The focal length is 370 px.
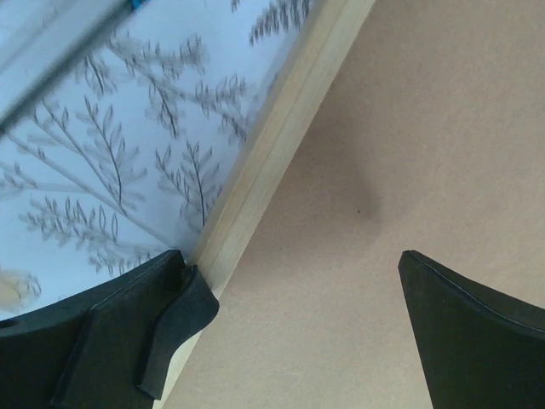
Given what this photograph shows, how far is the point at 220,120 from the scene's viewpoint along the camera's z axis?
5.55 inches

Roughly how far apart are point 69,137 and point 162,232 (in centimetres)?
4.7

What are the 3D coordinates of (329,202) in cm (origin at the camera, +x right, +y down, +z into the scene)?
(2.6, -0.1, 16.0)

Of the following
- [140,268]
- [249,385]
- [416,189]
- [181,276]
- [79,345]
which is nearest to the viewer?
[79,345]

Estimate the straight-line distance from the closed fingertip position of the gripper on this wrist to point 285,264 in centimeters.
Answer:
1.9

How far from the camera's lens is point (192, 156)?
14.3 cm

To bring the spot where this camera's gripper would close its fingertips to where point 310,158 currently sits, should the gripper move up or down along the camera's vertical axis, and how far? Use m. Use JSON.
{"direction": "up", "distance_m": 0.039}

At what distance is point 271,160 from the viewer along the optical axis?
145mm

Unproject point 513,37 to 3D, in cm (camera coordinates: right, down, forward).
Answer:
(10.5, -7.3, 15.1)

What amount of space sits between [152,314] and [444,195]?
13.8 centimetres

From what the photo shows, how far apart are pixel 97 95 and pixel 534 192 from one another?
0.205 m

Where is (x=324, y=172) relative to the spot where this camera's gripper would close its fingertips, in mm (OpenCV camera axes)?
(13, -34, 6)

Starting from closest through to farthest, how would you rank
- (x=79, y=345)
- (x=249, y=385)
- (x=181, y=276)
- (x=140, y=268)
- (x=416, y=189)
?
(x=79, y=345)
(x=140, y=268)
(x=181, y=276)
(x=416, y=189)
(x=249, y=385)

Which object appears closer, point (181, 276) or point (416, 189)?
point (181, 276)

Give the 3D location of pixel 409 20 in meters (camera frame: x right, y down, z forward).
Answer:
(0.055, -0.073, 0.142)

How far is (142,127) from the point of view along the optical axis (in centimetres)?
13.5

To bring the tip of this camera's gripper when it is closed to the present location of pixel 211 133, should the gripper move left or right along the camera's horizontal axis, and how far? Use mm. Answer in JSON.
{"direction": "left", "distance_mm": 32}

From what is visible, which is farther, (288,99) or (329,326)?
(329,326)

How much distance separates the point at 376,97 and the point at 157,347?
0.124 metres

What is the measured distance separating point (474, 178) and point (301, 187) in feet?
0.286

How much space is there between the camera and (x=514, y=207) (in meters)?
0.181

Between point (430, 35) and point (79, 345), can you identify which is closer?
point (79, 345)

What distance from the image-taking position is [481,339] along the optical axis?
0.264 ft

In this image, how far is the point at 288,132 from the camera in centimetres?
14.2

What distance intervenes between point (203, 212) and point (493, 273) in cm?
15.9

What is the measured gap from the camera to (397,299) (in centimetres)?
18.3

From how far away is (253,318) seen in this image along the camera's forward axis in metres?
0.175
